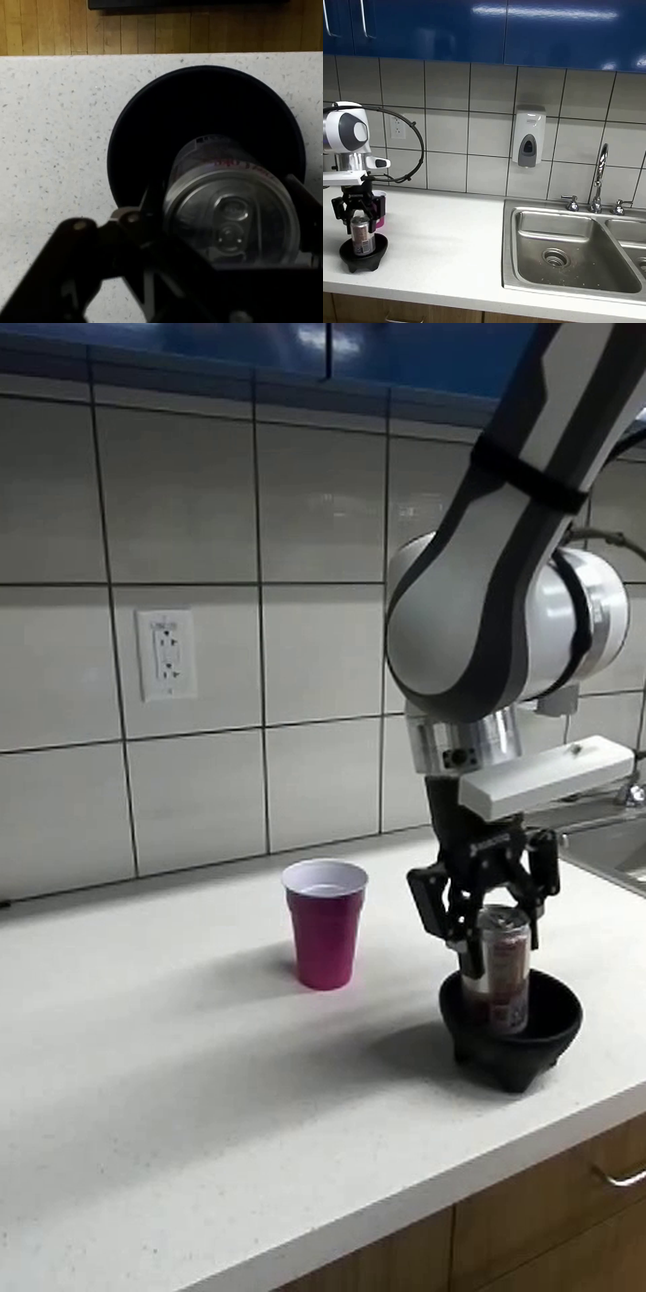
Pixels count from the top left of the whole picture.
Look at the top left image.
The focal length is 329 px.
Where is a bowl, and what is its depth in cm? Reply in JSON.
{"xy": [205, 102], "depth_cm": 22.5}
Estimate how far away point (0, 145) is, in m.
0.281
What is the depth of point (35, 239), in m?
0.290
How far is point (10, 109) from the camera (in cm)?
27.6
